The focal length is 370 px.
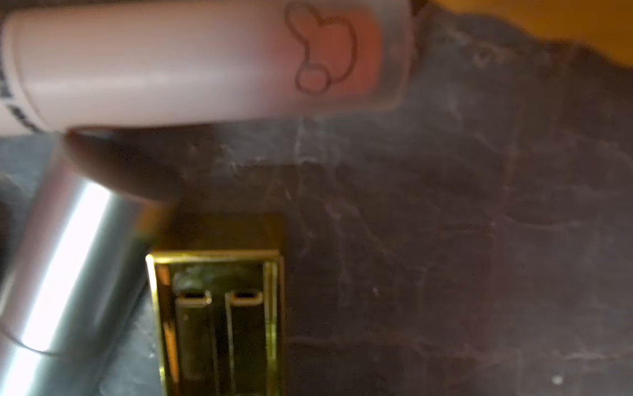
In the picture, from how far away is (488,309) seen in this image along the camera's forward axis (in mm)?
90

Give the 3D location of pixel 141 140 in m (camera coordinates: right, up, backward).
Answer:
(-0.037, 0.011, -0.076)

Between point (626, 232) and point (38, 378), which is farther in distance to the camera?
point (626, 232)

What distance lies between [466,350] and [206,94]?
0.08 metres

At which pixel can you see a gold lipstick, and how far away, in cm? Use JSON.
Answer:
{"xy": [218, 339], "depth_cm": 6.6}

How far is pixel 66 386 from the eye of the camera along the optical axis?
0.07m

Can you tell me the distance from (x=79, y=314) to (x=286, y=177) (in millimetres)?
47

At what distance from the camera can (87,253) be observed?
2.44 inches

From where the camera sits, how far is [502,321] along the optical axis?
91mm

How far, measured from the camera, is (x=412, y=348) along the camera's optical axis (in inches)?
3.59

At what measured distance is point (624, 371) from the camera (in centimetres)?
9.7

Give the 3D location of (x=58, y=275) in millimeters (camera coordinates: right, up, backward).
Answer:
(-46, -13, -62)

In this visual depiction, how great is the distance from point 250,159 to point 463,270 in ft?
0.18

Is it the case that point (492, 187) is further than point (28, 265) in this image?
Yes

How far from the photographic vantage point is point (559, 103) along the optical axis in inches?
3.20

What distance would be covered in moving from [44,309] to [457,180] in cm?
8.5

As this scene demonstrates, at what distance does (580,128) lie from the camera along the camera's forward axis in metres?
0.08
